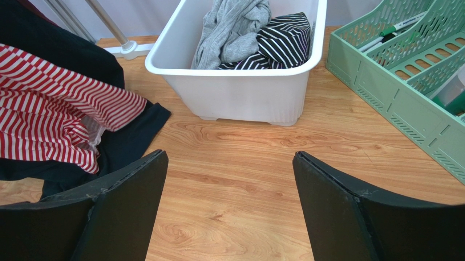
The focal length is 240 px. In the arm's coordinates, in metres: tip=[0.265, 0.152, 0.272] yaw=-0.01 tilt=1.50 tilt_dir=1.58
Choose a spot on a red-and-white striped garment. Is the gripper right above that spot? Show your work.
Red-and-white striped garment: pixel (57, 102)
Where the gripper would land: (270, 236)
Offset right in the image ≈ -0.352 m
Offset up in the image ≈ 0.215 m
Image right, in the arm's axes = (cos(yaw), sin(yaw)) = (cos(-0.01), sin(-0.01)) = (1.000, -0.010)
Image up, in the arm's axes = (-sin(yaw), cos(yaw)) = (0.010, 1.000)
Move = offset right · image right + offset up · image up = -0.352 · (1.000, -0.010) + 0.215 · (0.010, 1.000) = (-0.350, 0.219) m
Goal = tip + move = (0.265, 0.152) + (-0.350, 0.219) = (-0.085, 0.371) m
Length of the move = √((-0.350)² + 0.219²) = 0.413 m
Lined up (within 0.02 m)? 0.413 ≥ 0.02, so no
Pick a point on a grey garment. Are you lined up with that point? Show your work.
Grey garment: pixel (236, 18)
Where the gripper would land: (270, 236)
Offset right in the image ≈ -0.009 m
Offset up in the image ≈ 0.332 m
Image right, in the arm's axes = (cos(yaw), sin(yaw)) = (cos(-0.01), sin(-0.01)) = (1.000, -0.010)
Image up, in the arm's axes = (-sin(yaw), cos(yaw)) = (0.010, 1.000)
Move = offset right · image right + offset up · image up = -0.009 · (1.000, -0.010) + 0.332 · (0.010, 1.000) = (-0.006, 0.332) m
Goal = tip + move = (0.265, 0.152) + (-0.006, 0.332) = (0.259, 0.484) m
Length of the move = √((-0.006)² + 0.332²) = 0.332 m
Lined up (within 0.02 m)? 0.332 ≥ 0.02, so no
